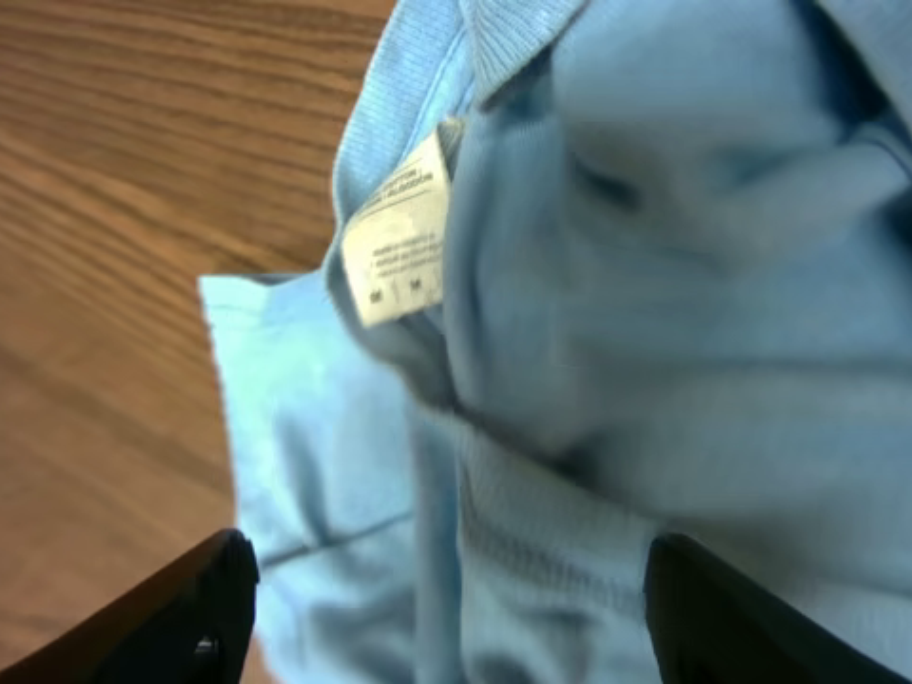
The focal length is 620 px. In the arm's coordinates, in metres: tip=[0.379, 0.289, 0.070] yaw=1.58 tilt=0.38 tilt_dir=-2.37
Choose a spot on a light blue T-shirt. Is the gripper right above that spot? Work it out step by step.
Light blue T-shirt: at (730, 358)
Spot straight below the gripper: (513, 443)
Offset right in the picture ≈ 0.047 m
Offset up in the picture ≈ 0.025 m
Picture right, in the arm's axes = (cos(yaw), sin(yaw)) = (cos(1.58), sin(1.58)) = (-0.009, 1.000)
Picture up, in the arm's axes = (-sin(yaw), cos(yaw)) = (-1.000, -0.009)
Move = offset right × picture right + offset up × picture up = 0.047 × (-0.009, 1.000) + 0.025 × (-1.000, -0.009) = (-0.025, 0.047) m
Goal = tip + move = (0.379, 0.289) + (-0.025, 0.047) = (0.354, 0.336) m
Distance to move = √((-0.025)² + 0.047²) = 0.053 m
Lined up (within 0.02 m)? 0.053 ≥ 0.02, so no
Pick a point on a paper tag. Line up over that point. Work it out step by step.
Paper tag: at (392, 246)
Spot straight below the gripper: (513, 443)
Offset right in the picture ≈ -0.030 m
Offset up in the picture ≈ 0.047 m
Picture right, in the arm's axes = (cos(yaw), sin(yaw)) = (cos(1.58), sin(1.58)) = (-0.009, 1.000)
Picture up, in the arm's axes = (-sin(yaw), cos(yaw)) = (-1.000, -0.009)
Move = offset right × picture right + offset up × picture up = -0.030 × (-0.009, 1.000) + 0.047 × (-1.000, -0.009) = (-0.047, -0.030) m
Goal = tip + move = (0.379, 0.289) + (-0.047, -0.030) = (0.332, 0.259) m
Distance to move = √((-0.047)² + (-0.030)²) = 0.056 m
Lined up to begin with (within 0.02 m)? 0.056 ≥ 0.02, so no
